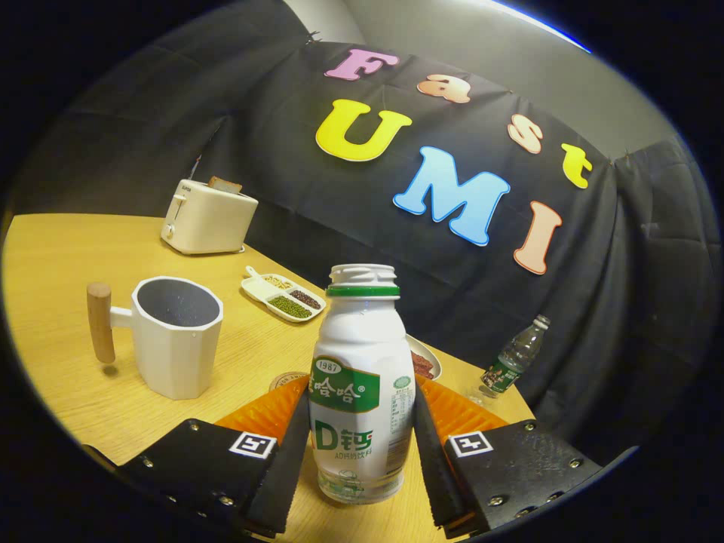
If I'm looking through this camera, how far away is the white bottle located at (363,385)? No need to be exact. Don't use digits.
ten centimetres

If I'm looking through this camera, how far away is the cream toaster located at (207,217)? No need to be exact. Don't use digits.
forty-four centimetres

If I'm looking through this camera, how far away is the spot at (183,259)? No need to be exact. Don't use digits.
forty-three centimetres

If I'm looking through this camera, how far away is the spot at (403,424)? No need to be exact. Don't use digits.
ten centimetres

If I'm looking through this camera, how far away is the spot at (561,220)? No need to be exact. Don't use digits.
sixty-eight centimetres

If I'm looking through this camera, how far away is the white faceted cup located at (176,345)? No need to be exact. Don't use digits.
thirteen centimetres

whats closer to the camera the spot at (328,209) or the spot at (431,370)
the spot at (431,370)

